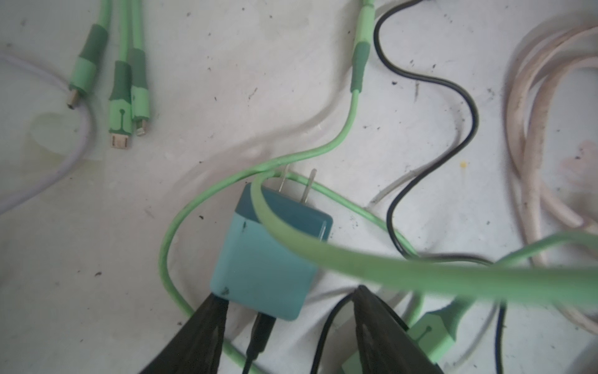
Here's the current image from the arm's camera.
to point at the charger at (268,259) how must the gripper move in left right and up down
Slide 0.9 cm left and 2.2 cm up.

